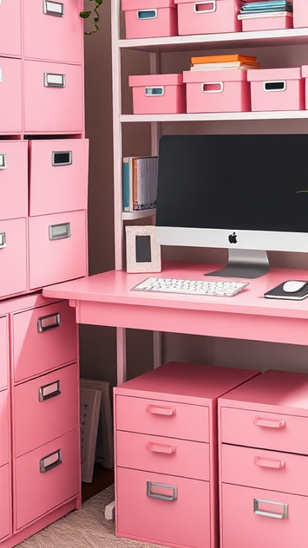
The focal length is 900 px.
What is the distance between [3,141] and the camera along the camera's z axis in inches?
105

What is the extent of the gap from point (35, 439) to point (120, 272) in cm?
66

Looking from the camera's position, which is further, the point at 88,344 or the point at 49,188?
the point at 88,344

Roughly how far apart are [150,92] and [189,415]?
111cm

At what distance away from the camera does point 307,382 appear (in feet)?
9.63

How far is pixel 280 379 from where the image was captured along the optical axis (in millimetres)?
2982

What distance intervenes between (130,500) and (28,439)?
379mm

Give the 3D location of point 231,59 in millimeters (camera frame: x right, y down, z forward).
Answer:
(257, -713, 2939)

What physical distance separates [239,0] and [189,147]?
0.53m

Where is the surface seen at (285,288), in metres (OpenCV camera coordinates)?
(0.39, 0.04, 2.67)

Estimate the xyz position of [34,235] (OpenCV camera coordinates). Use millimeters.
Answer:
(-383, -124, 2864)

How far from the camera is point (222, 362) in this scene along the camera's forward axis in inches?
138

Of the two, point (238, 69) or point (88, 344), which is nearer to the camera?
point (238, 69)

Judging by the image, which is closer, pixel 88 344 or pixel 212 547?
pixel 212 547

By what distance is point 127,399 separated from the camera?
2.88 meters

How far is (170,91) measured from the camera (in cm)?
303

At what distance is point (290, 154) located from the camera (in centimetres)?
293

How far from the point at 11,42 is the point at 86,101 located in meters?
0.98

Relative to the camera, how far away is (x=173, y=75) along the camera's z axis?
118 inches

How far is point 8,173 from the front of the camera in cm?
270

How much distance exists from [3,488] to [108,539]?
391 mm
